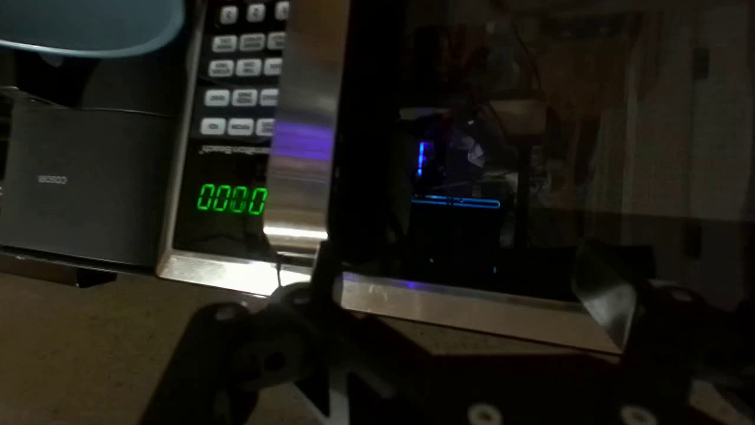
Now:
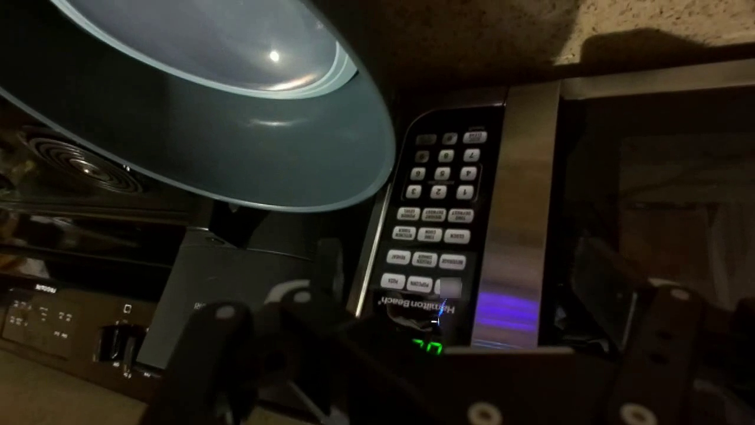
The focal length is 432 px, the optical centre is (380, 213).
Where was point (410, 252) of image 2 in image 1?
[229, 91]
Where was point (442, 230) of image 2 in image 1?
[261, 60]
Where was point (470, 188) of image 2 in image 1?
[287, 4]
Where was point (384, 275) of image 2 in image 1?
[204, 120]
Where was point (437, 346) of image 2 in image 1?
[263, 191]
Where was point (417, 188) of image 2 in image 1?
[233, 9]
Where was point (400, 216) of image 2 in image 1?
[216, 48]
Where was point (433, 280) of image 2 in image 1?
[254, 120]
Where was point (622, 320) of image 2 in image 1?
on the gripper
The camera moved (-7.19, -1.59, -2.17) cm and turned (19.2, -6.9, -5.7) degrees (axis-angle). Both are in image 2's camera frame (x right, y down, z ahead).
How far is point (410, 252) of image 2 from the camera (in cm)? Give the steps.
In image 1: (229, 91)
Lens distortion: small
Corrected for the turn = (229, 91) rotated by (-19.2, 6.9, 5.7) degrees = (295, 230)
Disparity in x = 295 - 410 = -115 px
Pixels from centre = 295 - 380 = -85 px
Depth = (focal length * move right - pixels from centre * move ahead) / disparity = (432 * (-7.19) - (-85) * (-2.17)) / (-115) = (-3106.08 - 184.45) / (-115) = -3290.53 / (-115) = 28.6 cm
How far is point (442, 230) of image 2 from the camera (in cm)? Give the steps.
In image 1: (261, 60)
Lens distortion: small
Corrected for the turn = (261, 60) rotated by (-19.2, 6.9, 5.7) degrees = (329, 205)
Disparity in x = 329 - 442 = -113 px
Pixels from centre = 329 - 380 = -51 px
Depth = (focal length * move right - pixels from centre * move ahead) / disparity = (432 * (-7.19) - (-51) * (-2.17)) / (-113) = (-3106.08 - 110.67) / (-113) = -3216.75 / (-113) = 28.5 cm
